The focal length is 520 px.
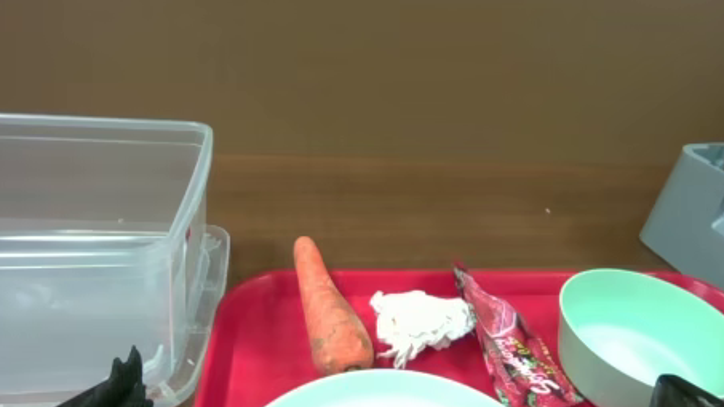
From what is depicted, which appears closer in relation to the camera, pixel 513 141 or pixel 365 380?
pixel 365 380

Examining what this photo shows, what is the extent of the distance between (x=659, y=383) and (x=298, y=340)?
0.284 metres

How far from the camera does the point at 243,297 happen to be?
0.372 m

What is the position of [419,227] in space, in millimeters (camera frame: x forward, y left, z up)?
(500, -56, -23)

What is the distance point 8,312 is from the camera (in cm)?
25.9

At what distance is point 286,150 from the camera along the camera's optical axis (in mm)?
628

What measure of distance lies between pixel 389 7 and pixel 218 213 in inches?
11.16

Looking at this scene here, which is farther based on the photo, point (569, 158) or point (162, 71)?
point (569, 158)

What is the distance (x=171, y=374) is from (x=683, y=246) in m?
0.441

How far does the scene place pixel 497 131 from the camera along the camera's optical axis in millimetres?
653

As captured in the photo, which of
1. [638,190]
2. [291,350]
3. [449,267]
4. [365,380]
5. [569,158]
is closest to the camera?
[365,380]

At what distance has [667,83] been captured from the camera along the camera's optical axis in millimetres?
651

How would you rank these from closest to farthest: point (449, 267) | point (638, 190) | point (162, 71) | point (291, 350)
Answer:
point (291, 350), point (449, 267), point (162, 71), point (638, 190)

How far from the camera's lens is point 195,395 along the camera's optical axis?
0.289 m

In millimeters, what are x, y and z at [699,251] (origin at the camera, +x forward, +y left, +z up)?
(442, -304, -43)

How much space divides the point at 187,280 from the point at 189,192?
0.053 meters

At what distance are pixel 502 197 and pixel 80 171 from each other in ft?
1.328

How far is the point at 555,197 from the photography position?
58.3 centimetres

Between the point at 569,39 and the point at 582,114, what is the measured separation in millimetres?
102

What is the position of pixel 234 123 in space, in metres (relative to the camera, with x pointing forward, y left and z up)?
(0.603, 0.144, 0.090)

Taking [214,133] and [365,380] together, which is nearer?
[365,380]

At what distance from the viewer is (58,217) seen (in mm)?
435

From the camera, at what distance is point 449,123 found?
63.8cm
